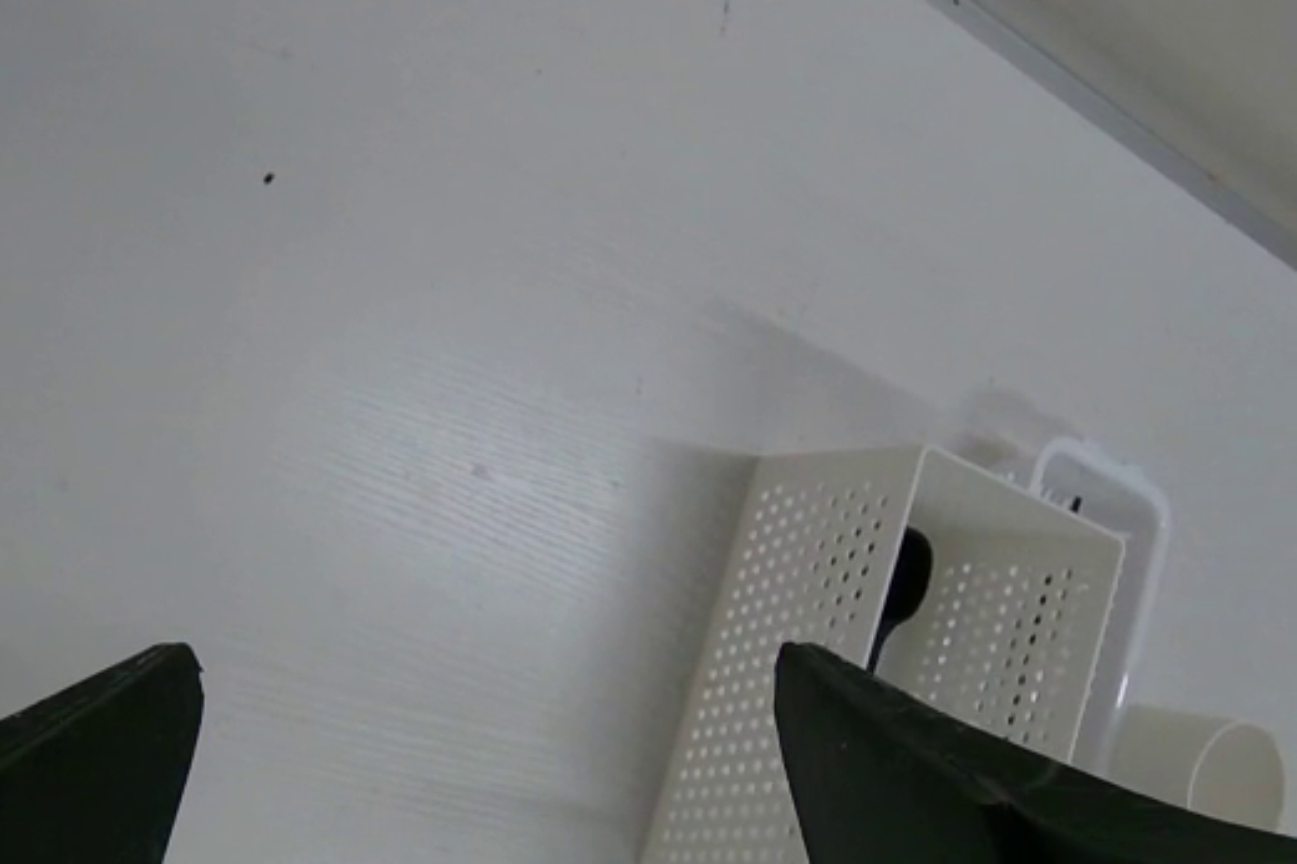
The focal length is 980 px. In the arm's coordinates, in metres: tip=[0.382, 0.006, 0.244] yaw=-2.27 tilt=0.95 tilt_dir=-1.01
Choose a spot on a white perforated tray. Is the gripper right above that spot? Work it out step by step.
White perforated tray: pixel (1004, 633)
Where the gripper would land: (256, 601)
Gap right in the picture ≈ 0.320 m
Gap up in the picture ≈ -0.021 m
Picture right, in the arm's axes = (cos(yaw), sin(yaw)) = (cos(-2.27), sin(-2.27)) = (-0.644, -0.765)
Picture up, in the arm's axes = (-sin(yaw), cos(yaw)) = (0.765, -0.644)
Move = gap right · picture right + gap up · picture up = 0.320 · (-0.644, -0.765) + (-0.021) · (0.765, -0.644) = (-0.222, -0.231) m
Target = tip + move = (0.382, 0.006) + (-0.222, -0.231) = (0.160, -0.225) m
Length of the move = √((-0.222)² + (-0.231)²) = 0.320 m
Lined up (within 0.02 m)? 0.320 ≥ 0.02, so no
